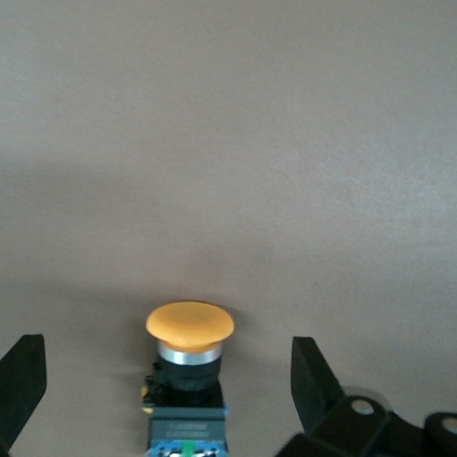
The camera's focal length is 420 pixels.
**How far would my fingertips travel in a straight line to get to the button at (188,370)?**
0.019 m

